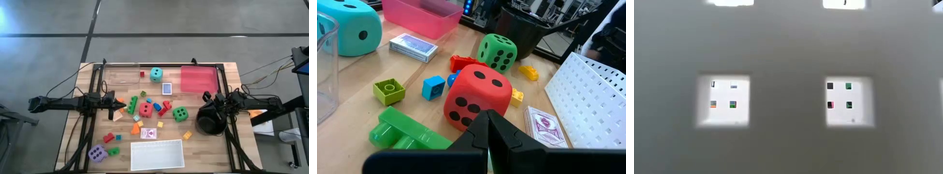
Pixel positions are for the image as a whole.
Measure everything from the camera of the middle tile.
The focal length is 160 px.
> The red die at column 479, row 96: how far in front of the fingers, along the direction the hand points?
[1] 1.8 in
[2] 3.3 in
2
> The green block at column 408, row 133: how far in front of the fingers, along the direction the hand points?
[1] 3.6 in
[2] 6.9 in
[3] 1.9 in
3
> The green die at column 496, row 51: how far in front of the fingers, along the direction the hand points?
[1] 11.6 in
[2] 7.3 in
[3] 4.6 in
1
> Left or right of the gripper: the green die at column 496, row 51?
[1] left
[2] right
2
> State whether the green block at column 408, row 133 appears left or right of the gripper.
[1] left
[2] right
1
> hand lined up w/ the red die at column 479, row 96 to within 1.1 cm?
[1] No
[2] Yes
1
